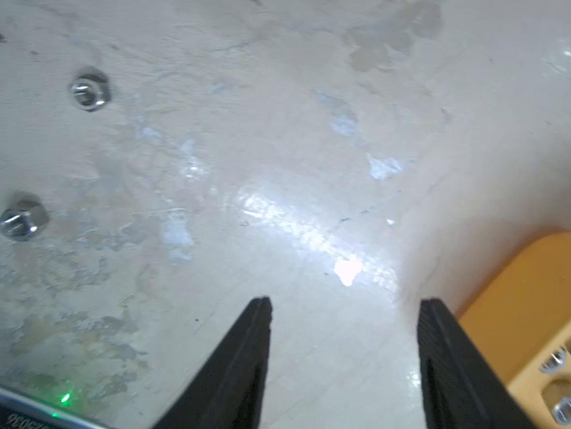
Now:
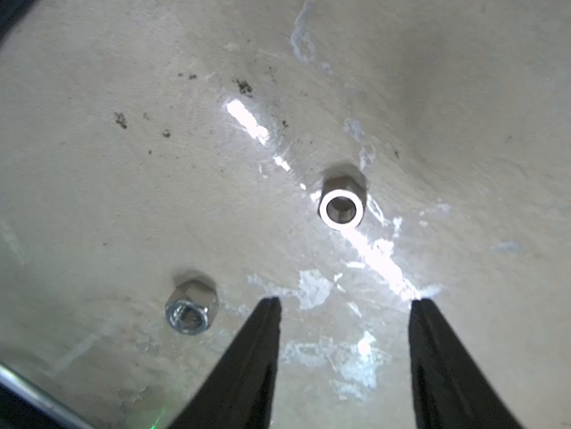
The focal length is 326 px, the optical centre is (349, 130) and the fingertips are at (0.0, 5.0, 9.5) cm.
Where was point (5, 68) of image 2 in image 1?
out of view
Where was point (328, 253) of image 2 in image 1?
[105, 140]
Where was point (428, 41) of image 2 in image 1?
out of view
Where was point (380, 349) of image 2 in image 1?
[179, 207]
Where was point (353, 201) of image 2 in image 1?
[101, 91]
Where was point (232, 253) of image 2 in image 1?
[41, 167]
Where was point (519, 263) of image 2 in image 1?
[234, 96]
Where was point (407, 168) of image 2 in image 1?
[126, 55]
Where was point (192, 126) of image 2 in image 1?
out of view
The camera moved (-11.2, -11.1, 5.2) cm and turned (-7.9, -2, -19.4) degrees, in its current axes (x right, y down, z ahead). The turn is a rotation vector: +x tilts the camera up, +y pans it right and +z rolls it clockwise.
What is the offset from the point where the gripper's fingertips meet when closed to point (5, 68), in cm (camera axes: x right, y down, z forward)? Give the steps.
Same point in image 1: out of view, so can't triangulate
Depth by eye ≈ 11.2 cm
Right of the camera ≈ -11.9 cm
Down from the camera ≈ -2.0 cm
Offset = (right, down, depth) − fingertips = (-11.9, -2.0, 11.2) − (0.0, 5.0, 9.5) = (-11.9, -7.0, 1.7) cm
Would the fingertips close on that exact spot? no
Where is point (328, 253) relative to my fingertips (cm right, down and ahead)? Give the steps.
Same point in image 1: (105, 140)
Lens distortion: small
Without the rotation = (105, 140) rotated by (7.9, 2, 19.4) degrees = (135, 16)
Shift in y = 16 − 253 = -237 px
Pixels from centre = 16 − 130 = -114 px
Depth = (focal length × move down − pixels from centre × move ahead) / shift = (326 × (-11.1) − (-114) × 5.2) / (-237) = (-3618.6 − (-592.8)) / (-237) = -3025.8 / (-237) = 12.8 cm
Right of the camera ≈ -0.8 cm
Down from the camera ≈ 4.5 cm
Offset = (right, down, depth) − fingertips = (-0.8, 4.5, 12.8) − (0.0, 5.0, 9.5) = (-0.8, -0.5, 3.3) cm
Would the fingertips close on that exact spot? no
